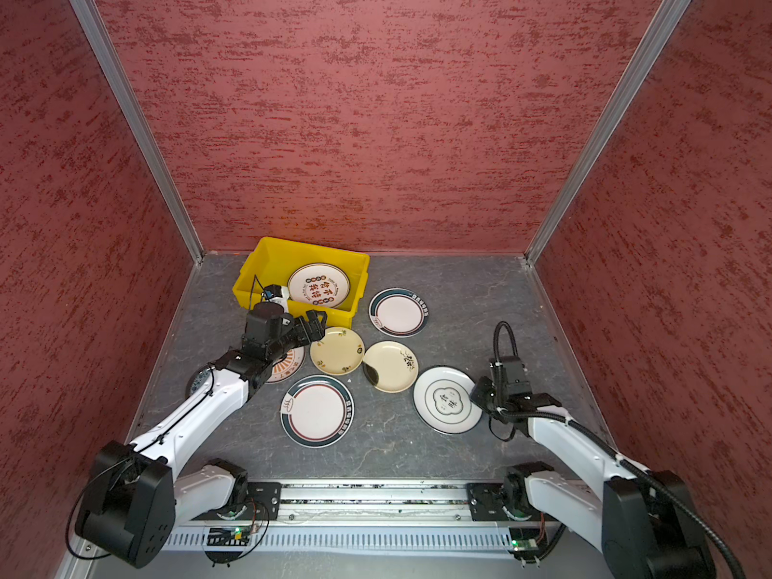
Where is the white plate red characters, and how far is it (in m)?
(318, 284), 1.130 m
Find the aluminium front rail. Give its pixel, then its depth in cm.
(304, 503), 76.3 cm
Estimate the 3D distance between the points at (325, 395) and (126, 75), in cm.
92.3
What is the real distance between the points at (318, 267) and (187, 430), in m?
0.748
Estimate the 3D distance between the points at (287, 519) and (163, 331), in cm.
65.4
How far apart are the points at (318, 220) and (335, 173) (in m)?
0.194
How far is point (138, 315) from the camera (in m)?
0.938
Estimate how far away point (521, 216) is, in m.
1.166
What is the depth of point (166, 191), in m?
1.057
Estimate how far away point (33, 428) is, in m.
0.621
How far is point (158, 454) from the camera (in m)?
0.429
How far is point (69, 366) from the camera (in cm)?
70.1
